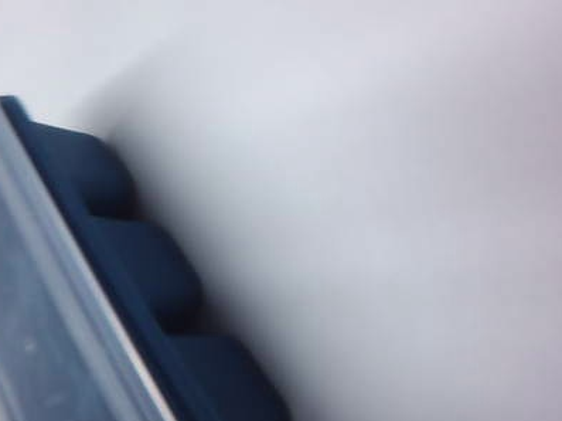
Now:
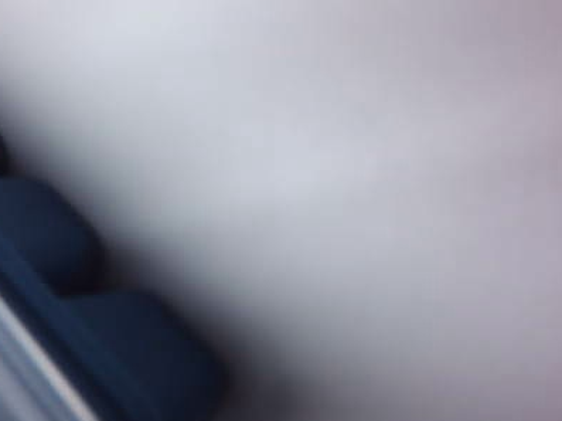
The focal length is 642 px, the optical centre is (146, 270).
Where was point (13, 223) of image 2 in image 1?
[136, 258]
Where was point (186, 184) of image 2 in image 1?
[285, 248]
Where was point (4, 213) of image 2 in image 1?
[131, 249]
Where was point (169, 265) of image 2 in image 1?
[261, 313]
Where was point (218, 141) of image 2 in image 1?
[318, 217]
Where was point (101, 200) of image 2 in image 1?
[211, 248]
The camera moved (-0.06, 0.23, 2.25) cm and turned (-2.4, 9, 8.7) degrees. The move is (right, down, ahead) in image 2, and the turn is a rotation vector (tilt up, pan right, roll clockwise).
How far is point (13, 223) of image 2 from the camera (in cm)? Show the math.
Match in image 1: (136, 258)
Lens distortion: small
Without the rotation = (136, 258) rotated by (2.4, -9, -8.7) degrees = (31, 240)
Disparity in x = 31 − 13 = 18 px
Pixels from centre = 31 − 146 = -115 px
Depth = (focal length × move right − pixels from centre × move ahead) ÷ disparity = (642 × (-0.06) − (-115) × 2.25) ÷ 18 = (-38.52 − (-258.75)) ÷ 18 = 220.23 ÷ 18 = 12.2 cm
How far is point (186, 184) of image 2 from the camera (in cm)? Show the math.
Match in image 1: (285, 248)
Lens distortion: small
Without the rotation = (285, 248) rotated by (2.4, -9, -8.7) degrees = (176, 209)
Disparity in y = 209 − 184 = 25 px
Pixels from centre = 209 − 270 = -61 px
Depth = (focal length × move down − pixels from centre × move ahead) ÷ disparity = (642 × 0.23 − (-61) × 2.25) ÷ 25 = (147.66 − (-137.25)) ÷ 25 = 284.91 ÷ 25 = 11.4 cm
